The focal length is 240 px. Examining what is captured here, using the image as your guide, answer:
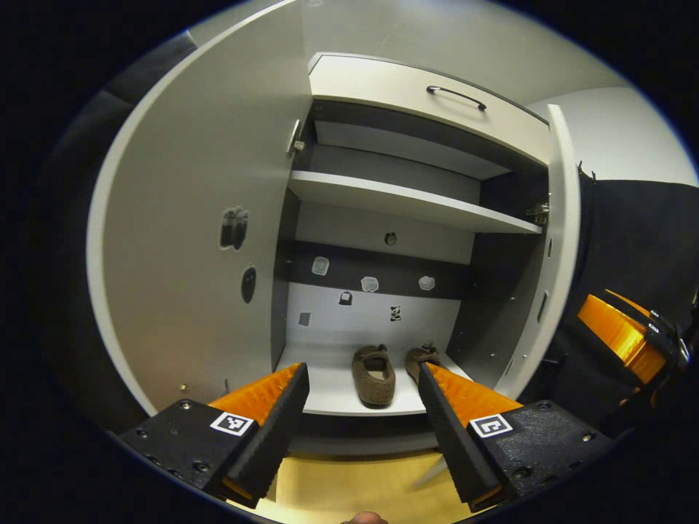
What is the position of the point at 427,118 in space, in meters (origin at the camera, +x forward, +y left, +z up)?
(0.305, -0.125, 0.273)

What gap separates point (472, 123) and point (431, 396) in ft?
1.420

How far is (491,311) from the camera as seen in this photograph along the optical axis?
0.482 meters

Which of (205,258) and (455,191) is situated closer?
(205,258)

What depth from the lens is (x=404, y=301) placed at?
0.628 m

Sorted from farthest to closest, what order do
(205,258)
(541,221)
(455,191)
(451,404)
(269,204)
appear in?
(455,191)
(541,221)
(269,204)
(205,258)
(451,404)

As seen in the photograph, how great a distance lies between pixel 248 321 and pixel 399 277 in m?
0.460

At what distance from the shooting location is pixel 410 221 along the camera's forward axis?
60.2 cm

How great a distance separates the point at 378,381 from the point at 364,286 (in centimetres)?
29.5

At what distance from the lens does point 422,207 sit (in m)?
0.404

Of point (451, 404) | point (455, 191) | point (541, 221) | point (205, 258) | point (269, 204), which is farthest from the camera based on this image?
point (455, 191)

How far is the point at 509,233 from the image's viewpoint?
454 mm

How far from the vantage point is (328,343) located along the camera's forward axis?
2.048 feet

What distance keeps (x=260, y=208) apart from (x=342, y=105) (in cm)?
25.8

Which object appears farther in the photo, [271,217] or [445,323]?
[445,323]

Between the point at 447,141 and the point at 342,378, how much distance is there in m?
0.627

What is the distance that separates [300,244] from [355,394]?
43.0 cm

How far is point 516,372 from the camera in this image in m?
0.328

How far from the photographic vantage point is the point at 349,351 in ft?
2.019

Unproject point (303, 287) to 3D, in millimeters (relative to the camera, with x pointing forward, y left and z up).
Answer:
(599, 120, -76)

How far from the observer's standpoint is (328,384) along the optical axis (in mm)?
457

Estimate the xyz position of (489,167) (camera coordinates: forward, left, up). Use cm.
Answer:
(45.4, -33.9, 26.7)

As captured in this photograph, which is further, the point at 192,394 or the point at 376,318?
the point at 376,318
